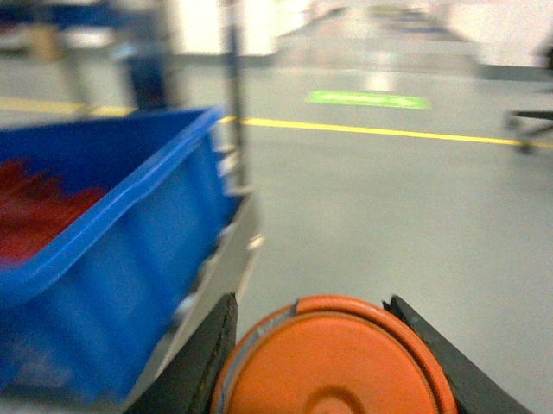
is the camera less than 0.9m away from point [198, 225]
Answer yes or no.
yes

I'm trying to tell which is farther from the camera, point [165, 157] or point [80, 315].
Of point [165, 157] and point [80, 315], the one farther from the camera is point [165, 157].

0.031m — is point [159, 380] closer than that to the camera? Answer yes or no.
no

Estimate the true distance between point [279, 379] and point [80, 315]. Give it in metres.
The Euclidean distance from point [279, 379] to point [80, 315] measures 0.267m.

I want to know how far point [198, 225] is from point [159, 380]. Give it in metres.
Taking depth into account, point [198, 225] and point [159, 380] are 0.417m apart.

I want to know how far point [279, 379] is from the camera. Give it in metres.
In camera coordinates, point [279, 379] has a depth of 0.066m.

